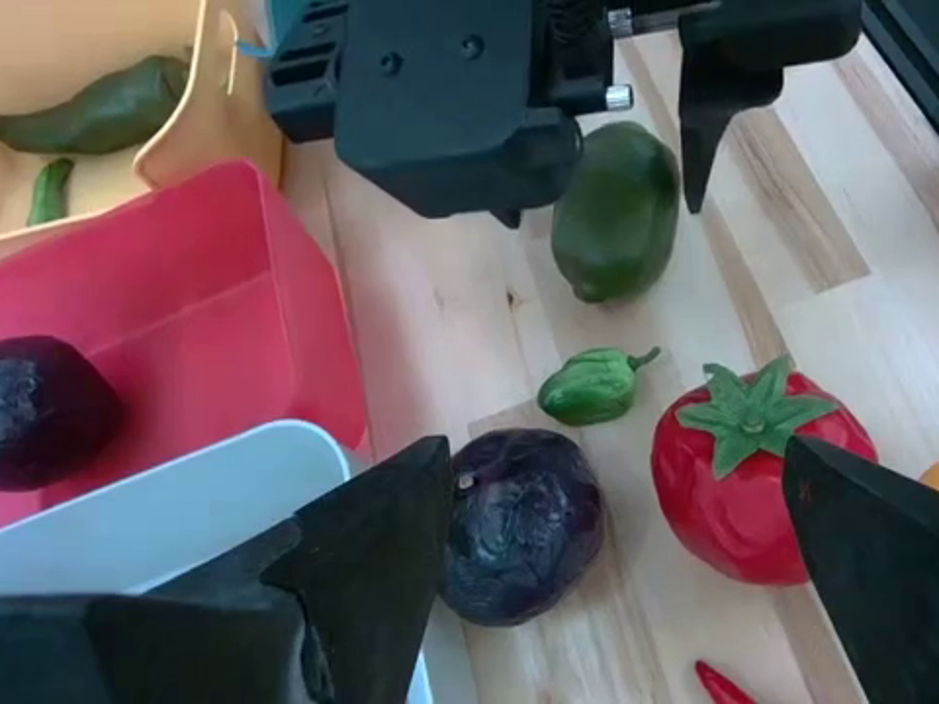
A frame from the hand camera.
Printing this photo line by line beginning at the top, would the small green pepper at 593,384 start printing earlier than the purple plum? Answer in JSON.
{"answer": "yes"}

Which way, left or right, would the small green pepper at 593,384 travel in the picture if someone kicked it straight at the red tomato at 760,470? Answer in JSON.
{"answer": "right"}

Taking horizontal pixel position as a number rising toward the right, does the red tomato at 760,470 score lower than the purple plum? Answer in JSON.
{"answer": "no"}

